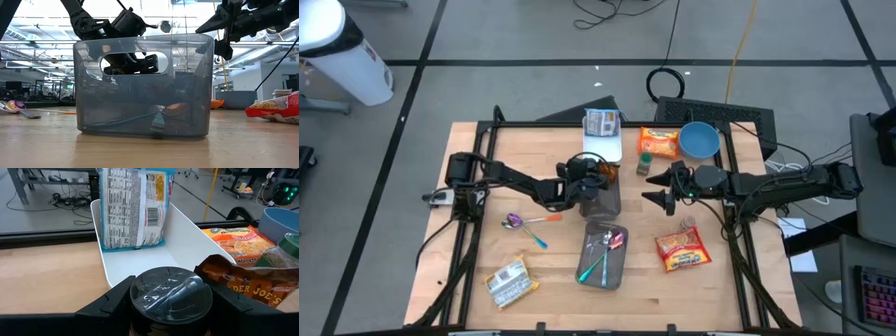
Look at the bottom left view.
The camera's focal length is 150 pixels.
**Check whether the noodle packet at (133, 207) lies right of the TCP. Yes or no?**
No.

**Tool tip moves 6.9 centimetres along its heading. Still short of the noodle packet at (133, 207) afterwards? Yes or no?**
Yes.

